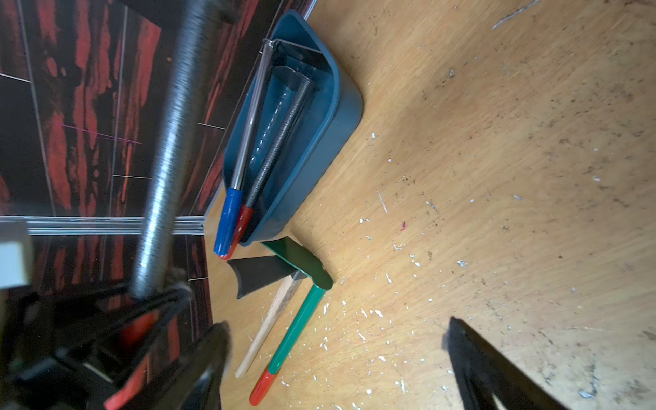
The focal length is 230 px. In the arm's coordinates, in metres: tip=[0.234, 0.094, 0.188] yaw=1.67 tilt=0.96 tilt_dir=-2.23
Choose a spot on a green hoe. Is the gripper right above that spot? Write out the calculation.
Green hoe: at (295, 337)
Where the gripper would land: (472, 279)
Offset right in the picture ≈ -0.276 m
Offset up in the picture ≈ -0.124 m
Picture right, in the arm's axes = (cos(yaw), sin(yaw)) = (cos(1.67), sin(1.67)) = (-0.099, 0.995)
Picture up, in the arm's axes = (-sin(yaw), cos(yaw)) = (-0.995, -0.099)
Move = offset right × picture right + offset up × picture up = -0.276 × (-0.099, 0.995) + (-0.124) × (-0.995, -0.099) = (0.151, -0.262) m
Target = tip + move = (0.234, 0.094) + (0.151, -0.262) = (0.385, -0.168) m
Length of the move = √(0.151² + (-0.262)²) = 0.302 m
Lined up (within 0.02 m)? 0.302 ≥ 0.02, so no
